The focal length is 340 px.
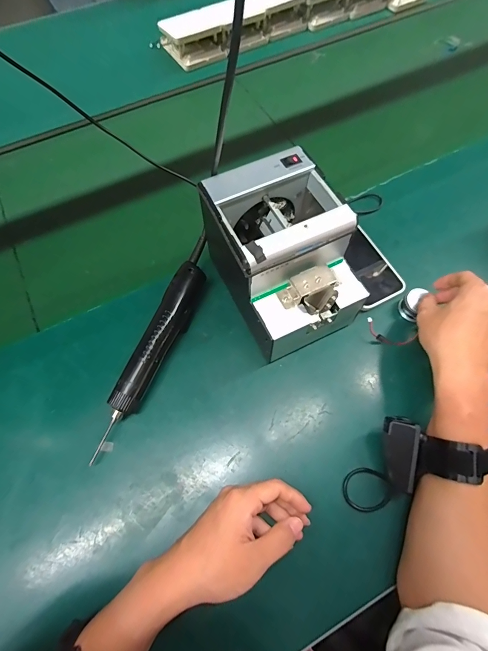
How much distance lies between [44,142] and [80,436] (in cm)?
55.5

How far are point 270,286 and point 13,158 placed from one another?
1.896 ft

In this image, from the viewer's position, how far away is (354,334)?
44.0 cm

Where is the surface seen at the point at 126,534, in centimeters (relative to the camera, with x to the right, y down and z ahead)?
(-12.4, 22.0, 35.6)

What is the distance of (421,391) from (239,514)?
10.30 inches

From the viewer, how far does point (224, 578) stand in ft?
0.910

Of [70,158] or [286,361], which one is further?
[70,158]

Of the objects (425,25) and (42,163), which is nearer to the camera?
(42,163)

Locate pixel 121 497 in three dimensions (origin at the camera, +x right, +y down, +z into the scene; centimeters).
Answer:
(-13.6, 19.1, 37.5)

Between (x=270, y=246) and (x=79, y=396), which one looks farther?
(x=79, y=396)

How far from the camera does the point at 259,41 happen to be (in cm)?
72.8

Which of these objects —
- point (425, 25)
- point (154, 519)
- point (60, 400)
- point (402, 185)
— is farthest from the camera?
point (425, 25)

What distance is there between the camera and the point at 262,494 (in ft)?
1.031

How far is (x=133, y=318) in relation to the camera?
46.2cm

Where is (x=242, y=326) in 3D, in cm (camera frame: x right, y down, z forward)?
(-0.1, 0.1, 45.0)

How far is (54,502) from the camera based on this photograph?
1.228ft

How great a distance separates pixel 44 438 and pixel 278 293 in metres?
0.324

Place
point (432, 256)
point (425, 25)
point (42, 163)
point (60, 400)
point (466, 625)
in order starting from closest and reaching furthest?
point (466, 625), point (60, 400), point (432, 256), point (42, 163), point (425, 25)

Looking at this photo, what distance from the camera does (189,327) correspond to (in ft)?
1.476

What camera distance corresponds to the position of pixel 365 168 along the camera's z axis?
23.22 inches

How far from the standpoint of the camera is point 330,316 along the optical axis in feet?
1.236

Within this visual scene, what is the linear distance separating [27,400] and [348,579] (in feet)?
1.353

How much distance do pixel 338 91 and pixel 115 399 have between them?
742 mm
